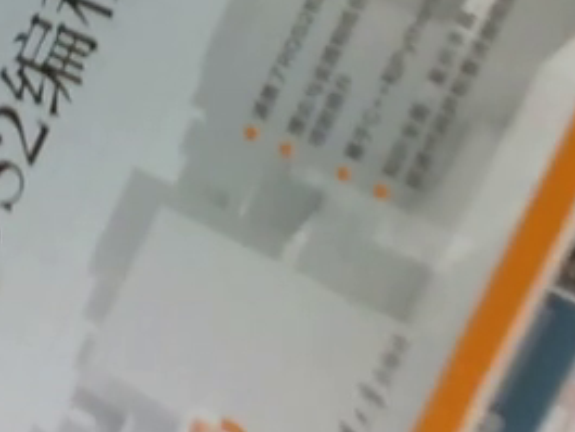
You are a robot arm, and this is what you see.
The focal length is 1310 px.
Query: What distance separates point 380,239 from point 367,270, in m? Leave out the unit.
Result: 0.007
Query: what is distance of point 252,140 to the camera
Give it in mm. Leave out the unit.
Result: 270
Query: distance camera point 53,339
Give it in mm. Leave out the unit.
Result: 277
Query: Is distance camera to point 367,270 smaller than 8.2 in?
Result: no
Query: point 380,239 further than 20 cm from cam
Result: yes
